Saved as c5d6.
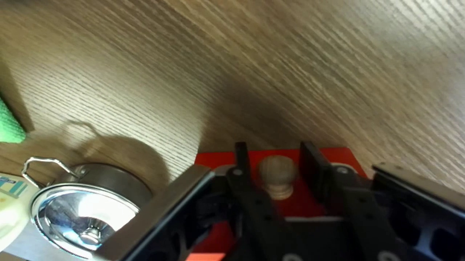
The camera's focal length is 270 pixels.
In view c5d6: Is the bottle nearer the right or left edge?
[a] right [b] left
b
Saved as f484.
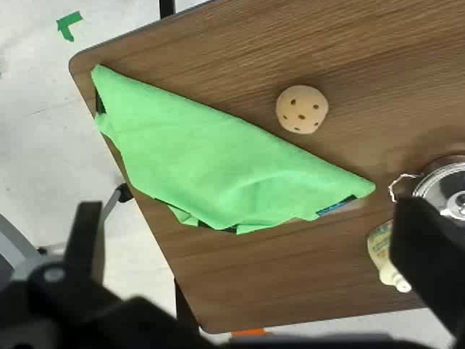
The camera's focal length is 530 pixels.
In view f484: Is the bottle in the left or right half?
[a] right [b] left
a
